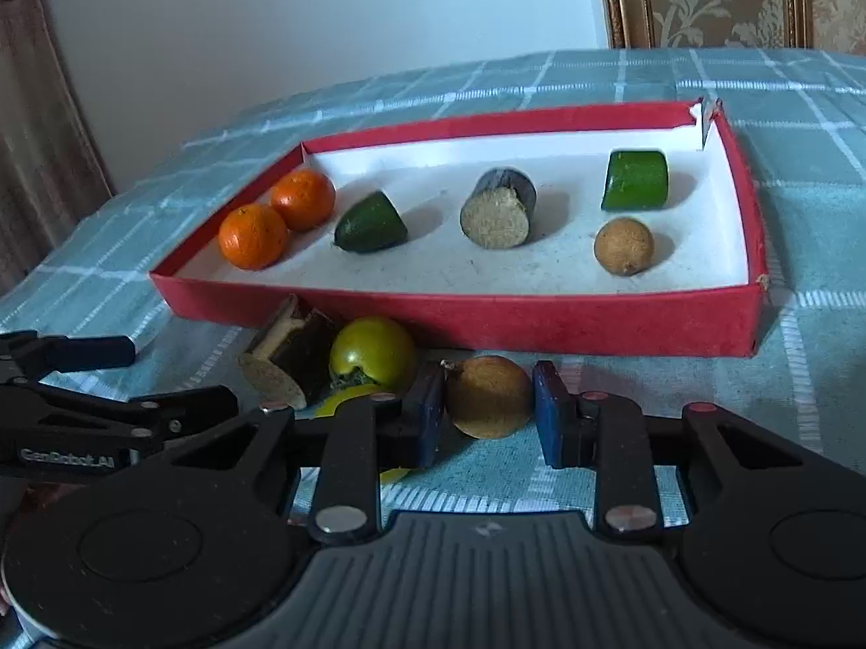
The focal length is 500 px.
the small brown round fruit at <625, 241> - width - 2.6 cm
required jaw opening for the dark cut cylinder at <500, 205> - 3.3 cm
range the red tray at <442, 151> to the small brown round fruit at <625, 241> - 18.6 cm
